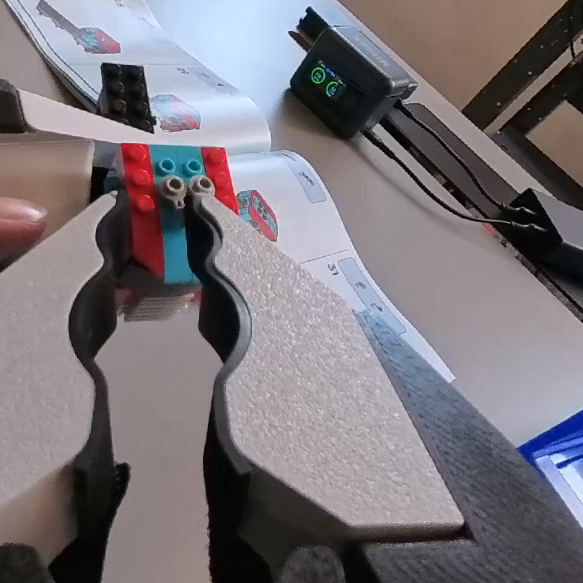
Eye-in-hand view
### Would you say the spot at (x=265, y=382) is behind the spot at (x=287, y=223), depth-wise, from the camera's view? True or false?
false

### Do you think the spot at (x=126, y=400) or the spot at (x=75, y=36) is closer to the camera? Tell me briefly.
That would be the spot at (x=126, y=400).

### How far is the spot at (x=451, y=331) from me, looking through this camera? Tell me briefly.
Roughly 40.3 cm.

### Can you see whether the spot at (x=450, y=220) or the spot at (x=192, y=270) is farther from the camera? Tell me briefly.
That's the spot at (x=450, y=220).

